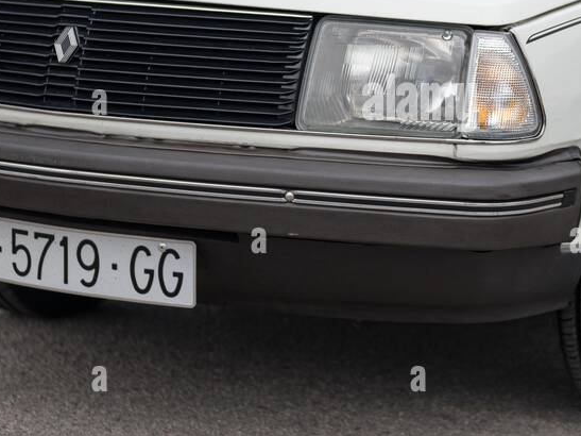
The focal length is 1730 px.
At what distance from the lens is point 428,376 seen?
14.1 ft

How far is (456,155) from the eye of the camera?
3.27 meters

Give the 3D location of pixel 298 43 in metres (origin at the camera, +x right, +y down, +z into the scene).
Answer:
(0.02, -0.34, 3.37)

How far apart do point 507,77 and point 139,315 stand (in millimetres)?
1838

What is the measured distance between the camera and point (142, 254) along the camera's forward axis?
3551 mm

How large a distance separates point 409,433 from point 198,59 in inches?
39.6

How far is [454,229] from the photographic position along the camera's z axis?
3.25 metres

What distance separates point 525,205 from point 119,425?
114 cm

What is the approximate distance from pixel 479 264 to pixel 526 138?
10.4 inches

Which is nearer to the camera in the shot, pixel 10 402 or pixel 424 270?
pixel 424 270

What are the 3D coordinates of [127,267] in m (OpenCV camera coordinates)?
(-0.33, 0.10, 3.58)

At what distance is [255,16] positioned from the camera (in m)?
3.42

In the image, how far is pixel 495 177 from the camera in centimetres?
326

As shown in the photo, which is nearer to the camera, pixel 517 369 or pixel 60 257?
pixel 60 257

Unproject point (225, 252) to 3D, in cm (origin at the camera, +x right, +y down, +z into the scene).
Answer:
(-13, 7, 347)

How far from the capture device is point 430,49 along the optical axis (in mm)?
3313

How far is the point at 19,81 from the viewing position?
365 cm

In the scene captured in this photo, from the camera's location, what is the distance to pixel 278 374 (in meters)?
4.28

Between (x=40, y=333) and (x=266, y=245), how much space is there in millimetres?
1400

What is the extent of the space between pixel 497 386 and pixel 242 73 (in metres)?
1.21

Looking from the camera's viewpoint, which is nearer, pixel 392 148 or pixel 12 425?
pixel 392 148
